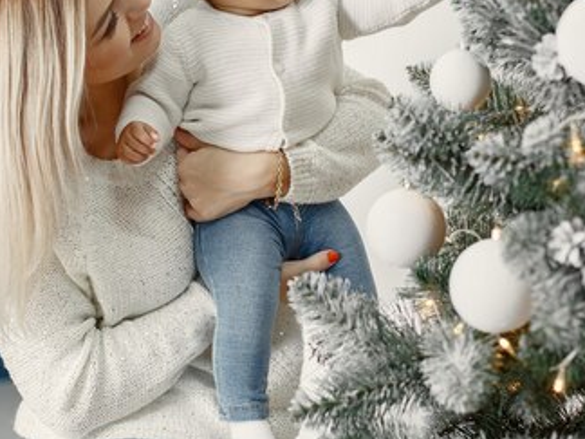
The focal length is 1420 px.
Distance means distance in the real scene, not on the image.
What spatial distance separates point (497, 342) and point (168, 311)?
0.49m

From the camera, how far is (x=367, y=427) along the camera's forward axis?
3.62ft

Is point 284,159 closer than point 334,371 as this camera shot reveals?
No

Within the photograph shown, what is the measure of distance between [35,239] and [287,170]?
28cm

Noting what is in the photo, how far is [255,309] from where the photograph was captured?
4.57ft

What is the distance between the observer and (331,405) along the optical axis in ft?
3.63

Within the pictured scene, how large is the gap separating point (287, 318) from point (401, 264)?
1.37ft

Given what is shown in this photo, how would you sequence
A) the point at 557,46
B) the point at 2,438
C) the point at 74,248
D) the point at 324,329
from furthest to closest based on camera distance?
1. the point at 2,438
2. the point at 74,248
3. the point at 324,329
4. the point at 557,46

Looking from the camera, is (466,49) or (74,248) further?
(74,248)

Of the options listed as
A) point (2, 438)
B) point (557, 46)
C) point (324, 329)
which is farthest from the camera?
point (2, 438)

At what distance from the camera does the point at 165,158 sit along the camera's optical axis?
1451mm

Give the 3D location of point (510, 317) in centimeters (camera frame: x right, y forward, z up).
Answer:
(15, 96, -7)

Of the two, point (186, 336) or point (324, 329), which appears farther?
point (186, 336)

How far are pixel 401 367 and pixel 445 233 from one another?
12 cm

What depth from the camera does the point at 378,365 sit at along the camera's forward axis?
3.62 feet

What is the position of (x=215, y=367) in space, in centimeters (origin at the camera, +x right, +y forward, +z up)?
(-8, 141, -15)

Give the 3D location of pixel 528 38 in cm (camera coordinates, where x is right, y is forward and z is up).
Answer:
(17, 101, 13)

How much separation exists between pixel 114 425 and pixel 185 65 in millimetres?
367

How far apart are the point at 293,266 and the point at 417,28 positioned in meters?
0.66

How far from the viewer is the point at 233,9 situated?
1.50 meters

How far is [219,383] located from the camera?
141cm

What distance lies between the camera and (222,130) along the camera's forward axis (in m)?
1.47

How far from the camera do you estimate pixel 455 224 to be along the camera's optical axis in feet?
4.02
